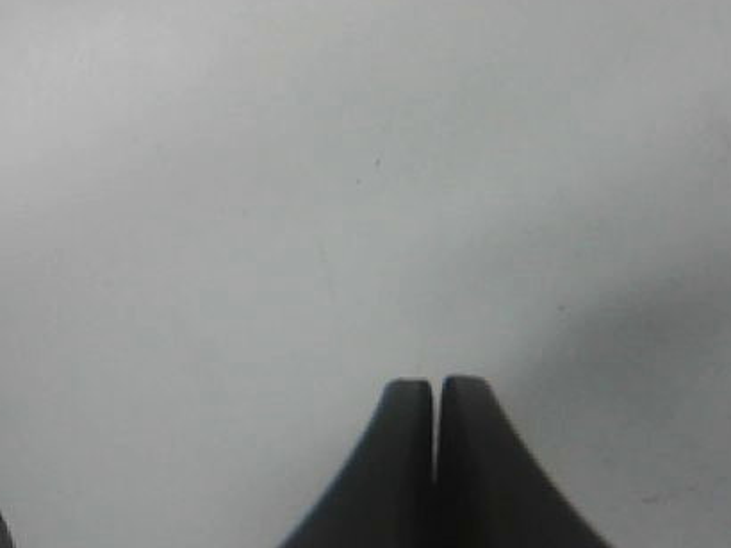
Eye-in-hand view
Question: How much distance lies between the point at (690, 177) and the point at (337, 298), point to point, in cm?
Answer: 9.5 centimetres

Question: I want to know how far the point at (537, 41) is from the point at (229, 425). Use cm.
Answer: 12.8 centimetres

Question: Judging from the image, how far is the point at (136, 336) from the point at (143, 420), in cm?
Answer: 2.3 centimetres

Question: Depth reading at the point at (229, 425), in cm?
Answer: 24.3 centimetres

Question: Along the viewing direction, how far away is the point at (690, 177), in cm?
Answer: 22.0 centimetres

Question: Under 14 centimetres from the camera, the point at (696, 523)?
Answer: no

